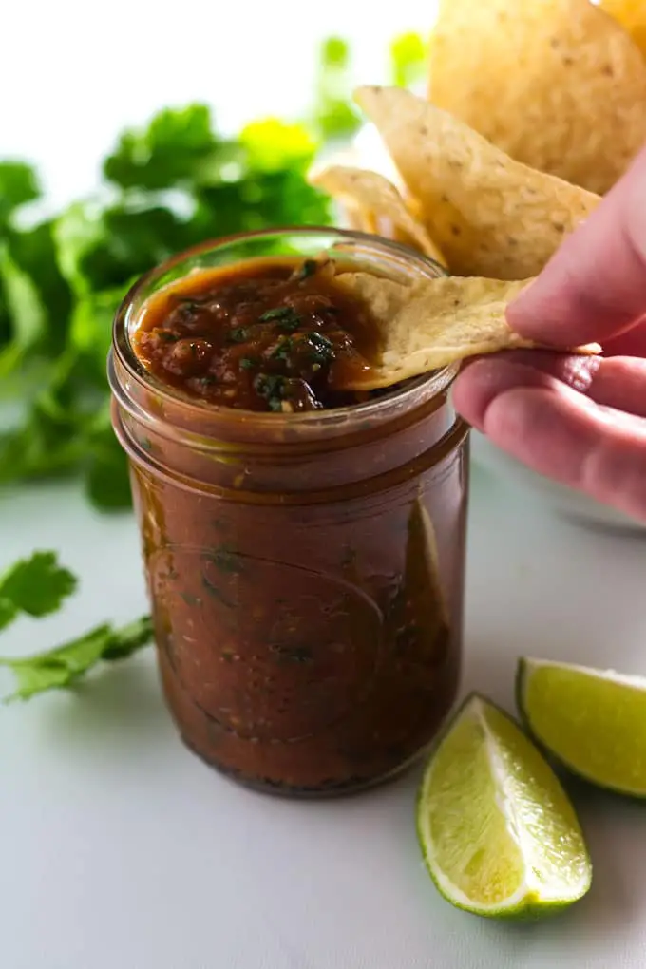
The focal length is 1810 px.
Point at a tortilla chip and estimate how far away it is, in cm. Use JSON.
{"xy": [434, 323], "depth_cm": 36.2}
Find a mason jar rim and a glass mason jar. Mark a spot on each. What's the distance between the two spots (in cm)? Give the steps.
Mason jar rim: pixel (271, 418), depth: about 33.7 cm
Glass mason jar: pixel (298, 554), depth: about 35.3 cm
Offset across the image: about 2.7 cm
Depth offset = 35.3 - 33.7 = 1.6 cm
Total distance = sqrt(offset across the image^2 + depth offset^2) = sqrt(2.7^2 + 1.6^2) = 3.1 cm
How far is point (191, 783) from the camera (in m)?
0.399
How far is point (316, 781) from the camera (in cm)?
39.0
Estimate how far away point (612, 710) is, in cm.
38.4
